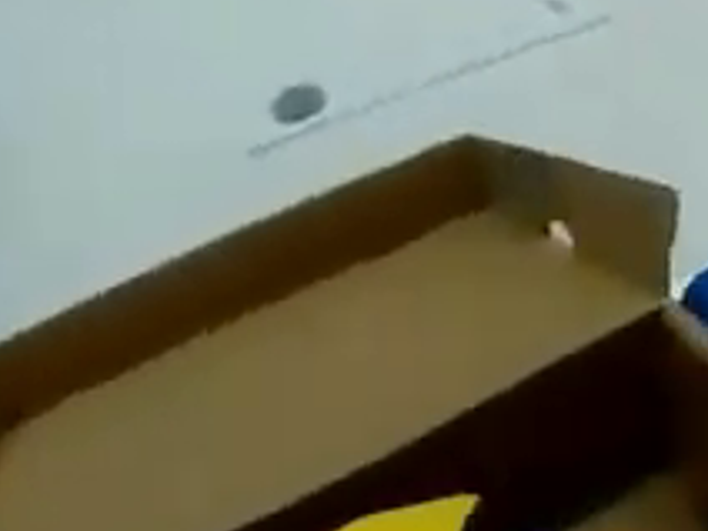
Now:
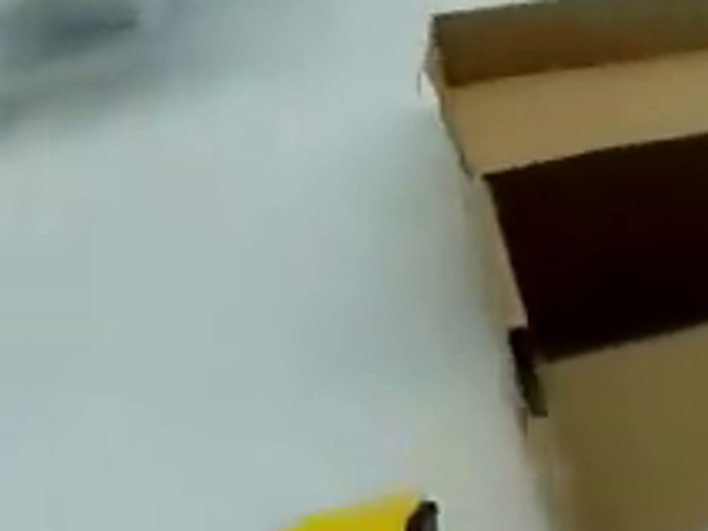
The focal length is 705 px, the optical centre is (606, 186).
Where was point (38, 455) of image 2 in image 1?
out of view
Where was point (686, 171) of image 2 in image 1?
out of view
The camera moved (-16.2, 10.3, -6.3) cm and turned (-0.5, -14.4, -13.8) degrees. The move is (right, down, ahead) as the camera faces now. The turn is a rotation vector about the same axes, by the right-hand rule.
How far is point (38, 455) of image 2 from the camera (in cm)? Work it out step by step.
Match in image 1: out of view, so can't triangulate
Depth by eye: about 22.3 cm
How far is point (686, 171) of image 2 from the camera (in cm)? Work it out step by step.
Match in image 1: out of view, so can't triangulate
Depth by eye: about 25.9 cm
